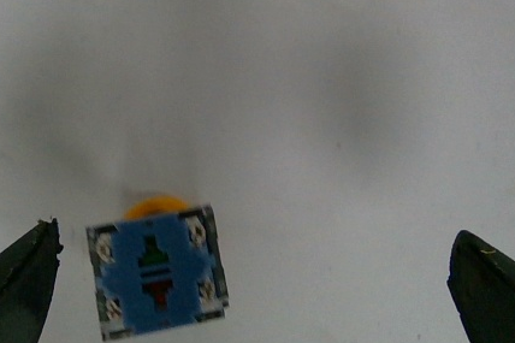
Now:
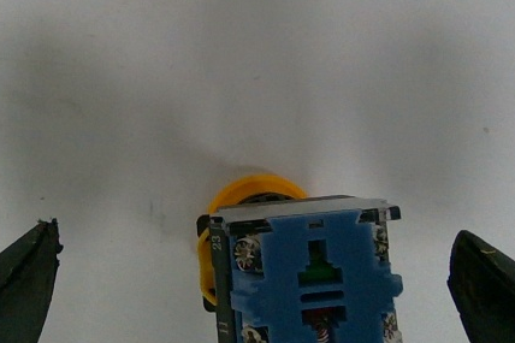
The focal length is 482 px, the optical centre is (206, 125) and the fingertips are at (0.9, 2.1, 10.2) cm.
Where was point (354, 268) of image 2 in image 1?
[176, 252]
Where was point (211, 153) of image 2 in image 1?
[119, 184]
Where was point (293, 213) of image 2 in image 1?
[137, 218]
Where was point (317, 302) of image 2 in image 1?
[152, 277]
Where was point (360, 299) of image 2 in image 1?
[181, 272]
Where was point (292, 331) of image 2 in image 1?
[136, 299]
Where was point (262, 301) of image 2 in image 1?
[113, 280]
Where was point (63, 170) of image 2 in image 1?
out of view
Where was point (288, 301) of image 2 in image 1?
[131, 278]
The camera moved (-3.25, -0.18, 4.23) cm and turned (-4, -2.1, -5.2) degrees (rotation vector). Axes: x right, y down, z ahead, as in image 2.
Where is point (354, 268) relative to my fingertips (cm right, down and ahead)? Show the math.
Same point in image 1: (176, 252)
Lens distortion: small
Corrected for the turn = (176, 252) rotated by (4, 2.1, 5.2) degrees = (184, 214)
Disparity in x = 184 - 354 = -170 px
Pixels from centre = 184 - 206 = -22 px
Depth = (focal length * move right - pixels from centre * move ahead) / disparity = (482 * (-3.25) - (-22) * 4.23) / (-170) = (-1566.5 - (-93.06)) / (-170) = -1473.44 / (-170) = 8.7 cm
Right of the camera = (x - centre x) * depth / focal length = (354 - 206) * 8.7 / 482 = 2.7 cm
Down from the camera = (y - centre y) * depth / focal length = (268 - 125) * 8.7 / 482 = 2.6 cm
From the fingertips = (right, down, depth) - fingertips = (2.7, 2.6, 8.7) - (0.9, 2.1, 10.2) = (1.8, 0.5, -1.5) cm
Between the fingers? yes
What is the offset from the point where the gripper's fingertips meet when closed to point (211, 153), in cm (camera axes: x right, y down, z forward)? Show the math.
Same point in image 1: (119, 184)
Lens distortion: small
Corrected for the turn = (119, 184) rotated by (4, 2.1, 5.2) degrees = (134, 143)
Disparity in x = 134 - 211 = -77 px
Pixels from centre = 134 - 206 = -72 px
Depth = (focal length * move right - pixels from centre * move ahead) / disparity = (482 * (-3.25) - (-72) * 4.23) / (-77) = (-1566.5 - (-304.56)) / (-77) = -1261.94 / (-77) = 16.4 cm
Right of the camera = (x - centre x) * depth / focal length = (211 - 206) * 16.4 / 482 = 0.2 cm
Down from the camera = (y - centre y) * depth / focal length = (153 - 125) * 16.4 / 482 = 1.0 cm
From the fingertips = (right, down, depth) - fingertips = (0.2, 1.0, 16.4) - (0.9, 2.1, 10.2) = (-0.7, -1.1, 6.2) cm
Between the fingers? no
